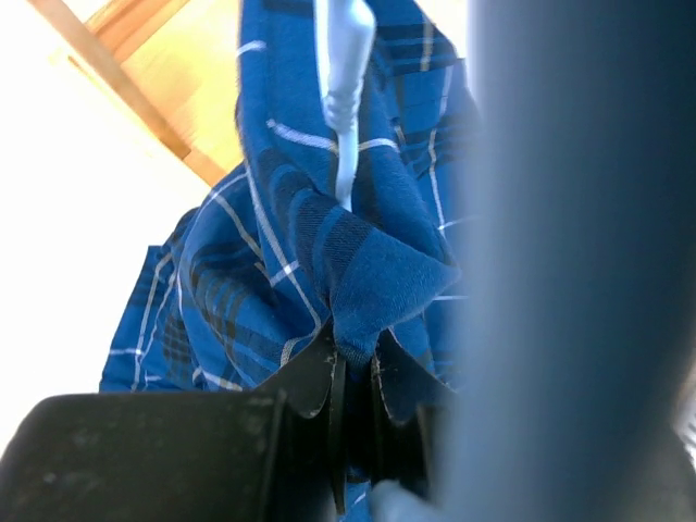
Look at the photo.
Prompt: Range to pixel (47, 277)? (in cm)
Response: 39.8 cm

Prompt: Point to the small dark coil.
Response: no small dark coil in view

Prompt: shirt visible? Answer yes or no.
Response: yes

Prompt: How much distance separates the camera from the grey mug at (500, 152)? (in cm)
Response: not in this picture

